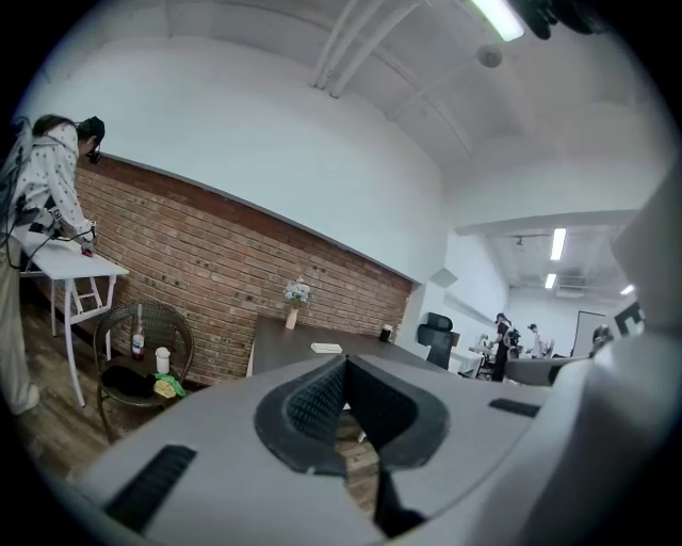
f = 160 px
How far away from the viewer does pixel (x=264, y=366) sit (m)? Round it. about 0.5 m
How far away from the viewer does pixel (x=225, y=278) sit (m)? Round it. about 0.9 m
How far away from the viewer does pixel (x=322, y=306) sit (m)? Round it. about 1.3 m
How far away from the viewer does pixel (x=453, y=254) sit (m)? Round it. about 1.6 m
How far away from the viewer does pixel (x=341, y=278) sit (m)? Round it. about 1.3 m
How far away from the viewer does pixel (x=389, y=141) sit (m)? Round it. about 1.4 m
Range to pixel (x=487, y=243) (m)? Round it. about 2.8 m
